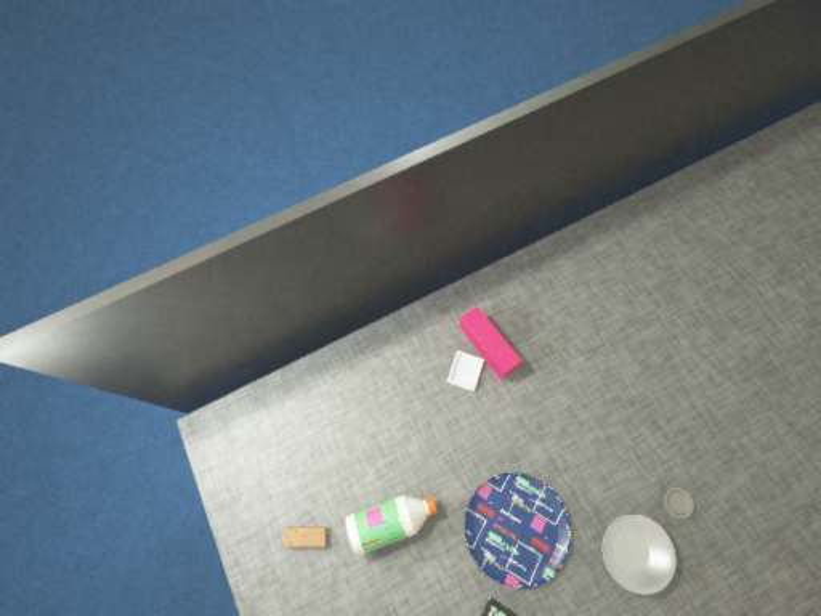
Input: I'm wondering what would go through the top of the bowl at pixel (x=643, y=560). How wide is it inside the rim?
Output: 4.7 inches
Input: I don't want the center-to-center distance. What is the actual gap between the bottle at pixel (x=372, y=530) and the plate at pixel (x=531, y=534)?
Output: 2.1 inches
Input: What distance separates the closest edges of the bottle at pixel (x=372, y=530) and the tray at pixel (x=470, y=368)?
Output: 8.4 inches
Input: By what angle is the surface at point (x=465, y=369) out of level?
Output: 1°
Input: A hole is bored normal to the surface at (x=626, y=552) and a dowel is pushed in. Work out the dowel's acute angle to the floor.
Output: 90°
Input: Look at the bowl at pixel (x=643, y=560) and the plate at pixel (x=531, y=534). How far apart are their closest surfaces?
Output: 2.0 inches
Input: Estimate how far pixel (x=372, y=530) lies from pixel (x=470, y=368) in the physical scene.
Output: 13.9 inches
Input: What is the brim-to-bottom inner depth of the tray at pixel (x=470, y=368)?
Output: 0.4 inches
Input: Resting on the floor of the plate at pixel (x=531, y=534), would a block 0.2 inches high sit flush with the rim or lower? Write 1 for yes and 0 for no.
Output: 1
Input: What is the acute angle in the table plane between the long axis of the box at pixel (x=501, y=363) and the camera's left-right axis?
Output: 55°
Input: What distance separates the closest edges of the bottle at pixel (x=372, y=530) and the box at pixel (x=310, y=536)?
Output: 1.7 inches
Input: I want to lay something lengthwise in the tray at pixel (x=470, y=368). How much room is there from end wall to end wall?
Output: 2.4 inches
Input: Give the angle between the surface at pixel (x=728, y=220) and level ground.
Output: 0°
